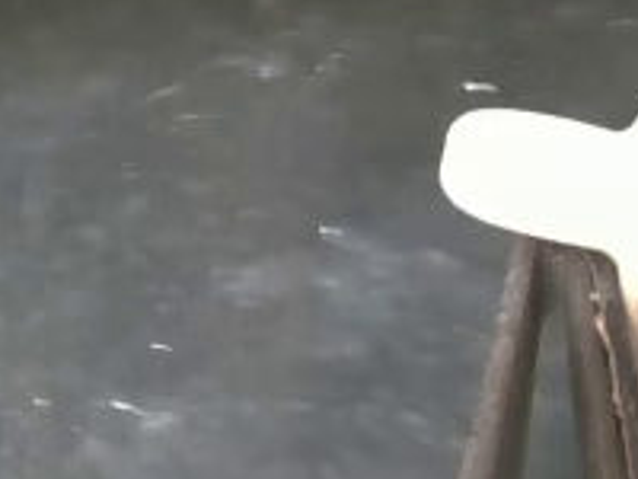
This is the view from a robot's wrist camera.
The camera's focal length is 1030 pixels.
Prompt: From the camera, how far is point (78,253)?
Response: 18.0 centimetres

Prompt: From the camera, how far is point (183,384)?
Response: 18.2 centimetres

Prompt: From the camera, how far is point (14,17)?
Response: 17.5 centimetres

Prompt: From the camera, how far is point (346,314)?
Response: 17.8 centimetres

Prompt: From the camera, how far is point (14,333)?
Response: 18.3 centimetres

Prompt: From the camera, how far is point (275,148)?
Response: 17.5 centimetres

